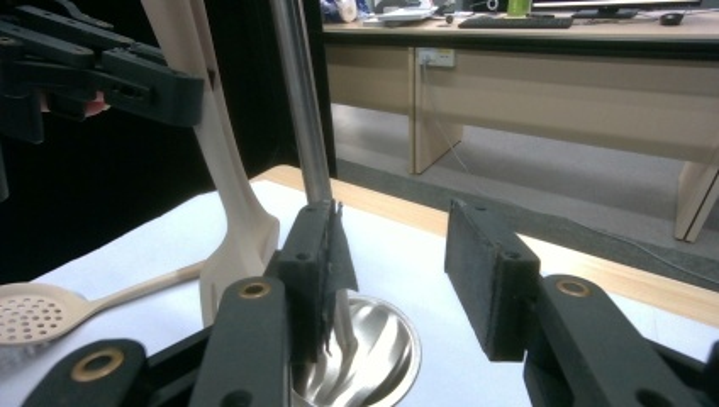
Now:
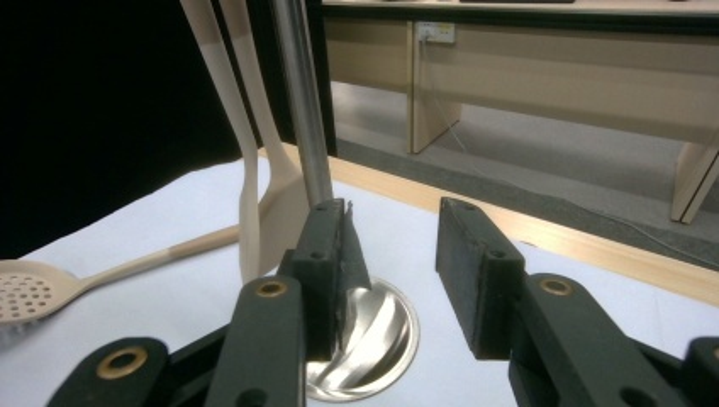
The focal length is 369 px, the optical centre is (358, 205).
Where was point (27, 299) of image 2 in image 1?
[40, 321]
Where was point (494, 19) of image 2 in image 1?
[492, 45]
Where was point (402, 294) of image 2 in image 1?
[404, 315]
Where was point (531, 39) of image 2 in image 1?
[529, 63]
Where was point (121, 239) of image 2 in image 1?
[130, 262]
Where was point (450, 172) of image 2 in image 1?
[452, 192]
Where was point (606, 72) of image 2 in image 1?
[603, 93]
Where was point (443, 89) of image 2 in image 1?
[444, 110]
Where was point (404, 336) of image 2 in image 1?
[405, 359]
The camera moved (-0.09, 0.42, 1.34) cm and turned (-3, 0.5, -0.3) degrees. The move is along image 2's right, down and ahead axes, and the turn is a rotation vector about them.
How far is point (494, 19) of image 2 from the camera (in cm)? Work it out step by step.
In image 1: (492, 45)
Lens distortion: small
Without the rotation = (492, 45) rotated by (3, -0.5, 0.3) degrees = (493, 23)
Parallax in y = 23 − 19 = 4 px, too small to triangulate
Depth ≈ 101.2 cm
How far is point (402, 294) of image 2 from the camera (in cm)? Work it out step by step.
In image 1: (404, 315)
Lens distortion: small
Without the rotation = (404, 315) rotated by (3, -0.5, 0.3) degrees = (400, 294)
Parallax in x = 400 − 402 = -2 px, too small to triangulate
Depth ≈ 39.6 cm
